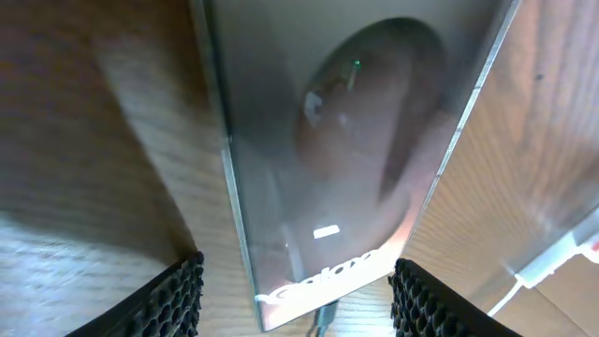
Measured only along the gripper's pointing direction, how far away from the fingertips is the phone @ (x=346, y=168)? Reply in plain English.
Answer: Projected onto the approach axis, the distance from the fingertips to the phone @ (x=346, y=168) comes to 1.3 cm.
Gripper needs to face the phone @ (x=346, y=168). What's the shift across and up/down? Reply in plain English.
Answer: The gripper is lined up with the phone @ (x=346, y=168) once it moves 1.5 cm to the right and 3.1 cm up.
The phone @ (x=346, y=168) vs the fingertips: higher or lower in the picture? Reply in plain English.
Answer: The phone @ (x=346, y=168) is higher in the picture.
